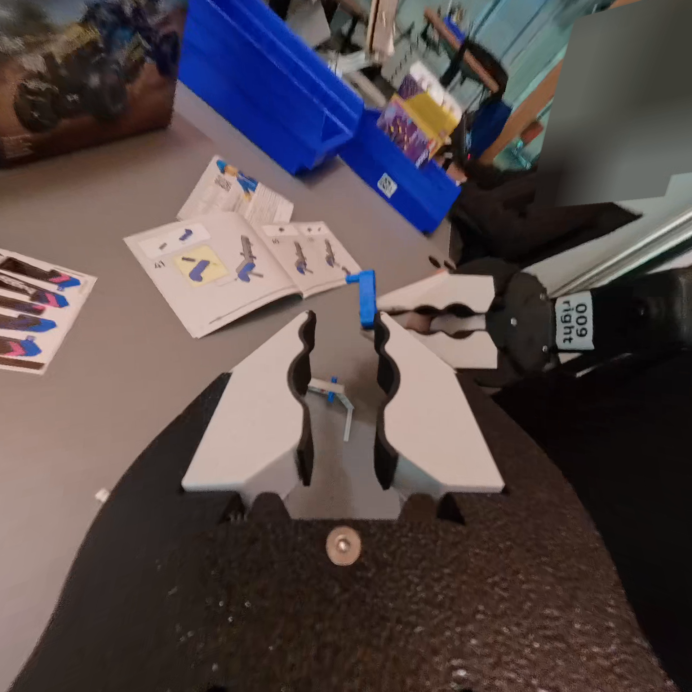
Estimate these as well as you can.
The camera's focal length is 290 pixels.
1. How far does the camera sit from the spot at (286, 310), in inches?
11.7 in
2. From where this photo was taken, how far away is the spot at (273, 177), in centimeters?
41.4 cm
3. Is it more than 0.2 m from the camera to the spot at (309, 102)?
Yep
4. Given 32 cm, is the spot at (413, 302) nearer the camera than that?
Yep
